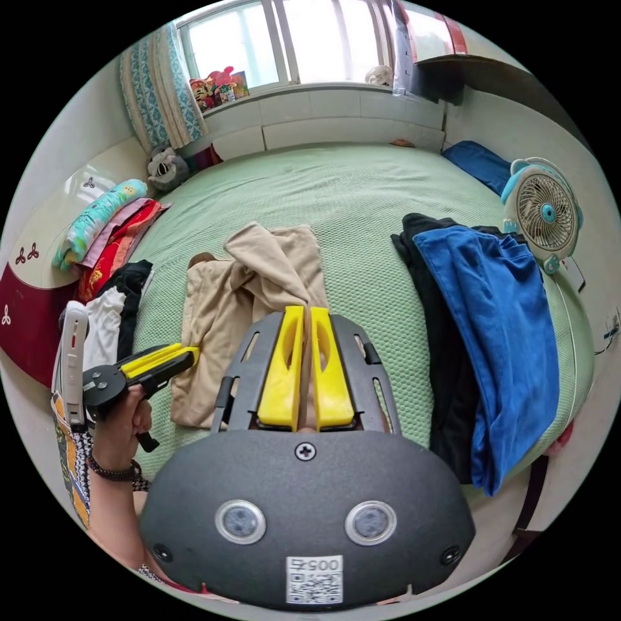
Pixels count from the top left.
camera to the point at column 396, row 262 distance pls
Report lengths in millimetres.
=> Around 279 millimetres.
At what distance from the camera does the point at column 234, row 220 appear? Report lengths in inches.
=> Around 16.4 inches.
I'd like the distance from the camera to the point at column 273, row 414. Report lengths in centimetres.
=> Around 6.1 centimetres.
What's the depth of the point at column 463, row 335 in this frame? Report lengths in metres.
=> Around 0.140 metres.
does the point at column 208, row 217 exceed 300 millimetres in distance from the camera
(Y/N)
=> Y.
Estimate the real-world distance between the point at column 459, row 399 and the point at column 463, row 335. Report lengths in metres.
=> Around 0.068 metres.
